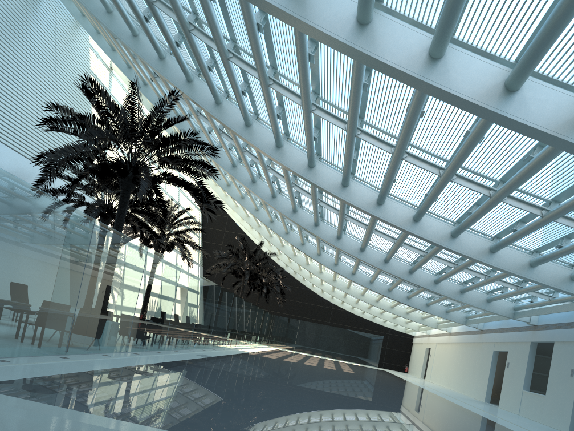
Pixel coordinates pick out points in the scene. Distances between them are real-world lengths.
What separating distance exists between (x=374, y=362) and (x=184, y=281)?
2772 cm

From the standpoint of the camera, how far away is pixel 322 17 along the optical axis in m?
6.52

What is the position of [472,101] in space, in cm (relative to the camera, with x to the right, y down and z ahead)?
(216, -129, 611)

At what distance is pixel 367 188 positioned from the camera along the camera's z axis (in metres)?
12.3

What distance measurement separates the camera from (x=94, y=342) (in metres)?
10.2

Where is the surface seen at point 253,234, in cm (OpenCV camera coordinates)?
(-251, 146, 3739)

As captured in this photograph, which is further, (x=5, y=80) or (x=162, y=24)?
(x=5, y=80)

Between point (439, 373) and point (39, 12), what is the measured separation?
88.3 feet

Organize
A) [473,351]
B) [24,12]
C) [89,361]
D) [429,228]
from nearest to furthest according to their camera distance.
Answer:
1. [89,361]
2. [429,228]
3. [24,12]
4. [473,351]

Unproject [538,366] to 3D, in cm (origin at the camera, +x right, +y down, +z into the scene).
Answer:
(964, 569, 1828)

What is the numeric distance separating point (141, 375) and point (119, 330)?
2.98 m

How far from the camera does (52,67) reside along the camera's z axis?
21576 millimetres

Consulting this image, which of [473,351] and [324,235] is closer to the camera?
[324,235]

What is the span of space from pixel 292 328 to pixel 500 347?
22.6m

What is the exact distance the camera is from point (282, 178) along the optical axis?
15907 mm

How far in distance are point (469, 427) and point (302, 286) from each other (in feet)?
107

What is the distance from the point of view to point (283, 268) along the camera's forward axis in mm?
43224

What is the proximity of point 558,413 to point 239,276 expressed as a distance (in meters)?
20.7

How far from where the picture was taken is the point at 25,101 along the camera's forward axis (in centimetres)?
1935

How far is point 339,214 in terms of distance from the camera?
15.1 meters

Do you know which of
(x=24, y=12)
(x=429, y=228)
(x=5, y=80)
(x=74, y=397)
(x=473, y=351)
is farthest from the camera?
(x=473, y=351)

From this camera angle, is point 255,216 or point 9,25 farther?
point 255,216

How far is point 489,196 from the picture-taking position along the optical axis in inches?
358
